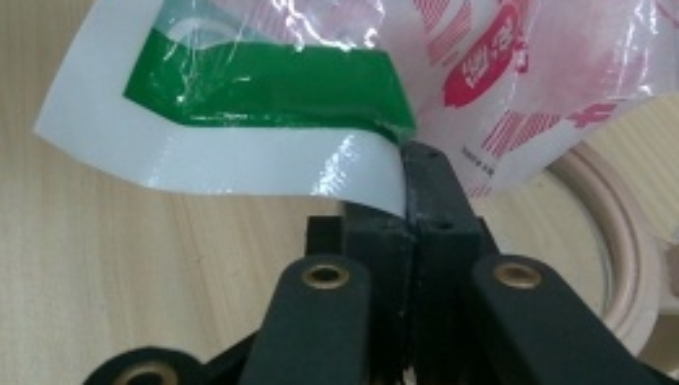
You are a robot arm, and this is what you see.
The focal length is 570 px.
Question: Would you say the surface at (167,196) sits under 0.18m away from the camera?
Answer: No

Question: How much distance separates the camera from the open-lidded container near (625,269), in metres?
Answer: It's roughly 0.138m from the lens.

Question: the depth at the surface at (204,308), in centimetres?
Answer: Estimated at 21.3cm.

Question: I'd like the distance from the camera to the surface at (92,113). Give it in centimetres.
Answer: I'd estimate 9.0cm.

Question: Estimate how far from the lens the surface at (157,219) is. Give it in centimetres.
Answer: About 22.8cm from the camera.

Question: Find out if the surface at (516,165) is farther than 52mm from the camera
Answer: Yes

